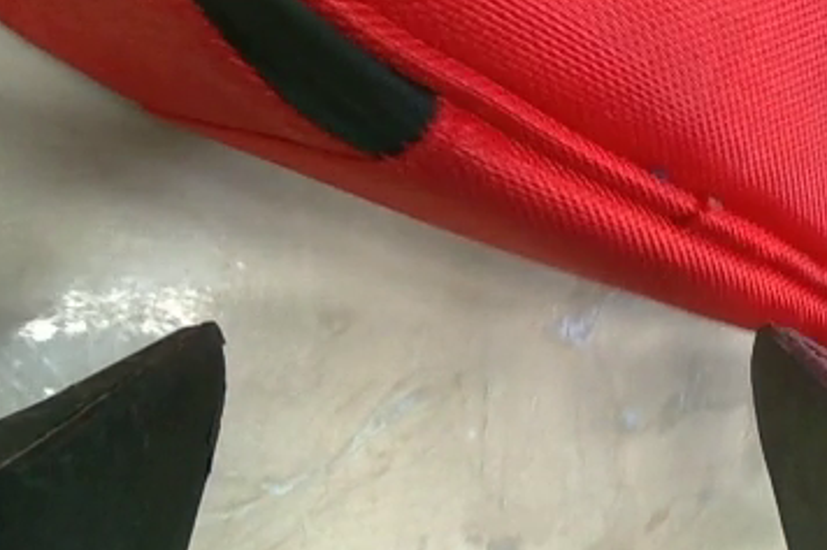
1. Compared with the jaws, is the black strip at (326,77) on the left or the right?
left
